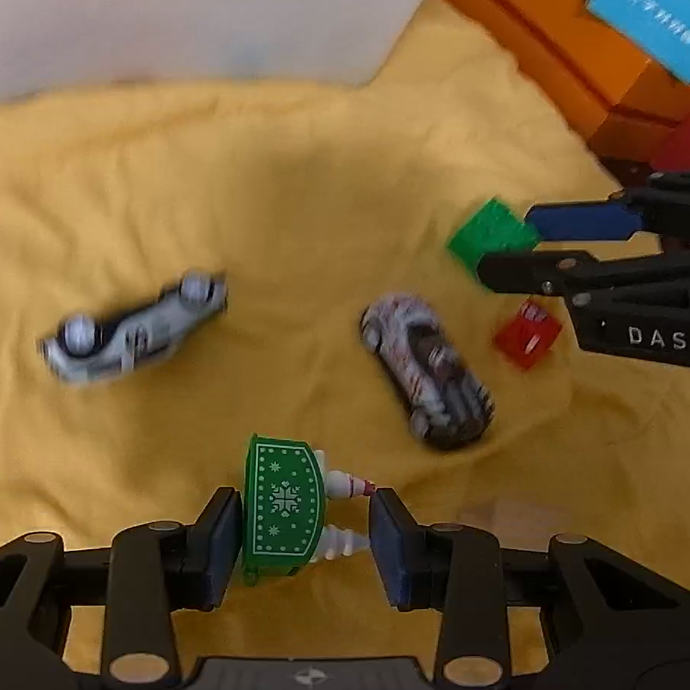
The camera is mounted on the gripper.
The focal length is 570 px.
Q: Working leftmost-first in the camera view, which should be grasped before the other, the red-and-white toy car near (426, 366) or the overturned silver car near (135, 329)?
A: the overturned silver car
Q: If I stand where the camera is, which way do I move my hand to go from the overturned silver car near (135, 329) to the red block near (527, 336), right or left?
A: right
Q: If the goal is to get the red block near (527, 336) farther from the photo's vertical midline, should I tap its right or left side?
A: left
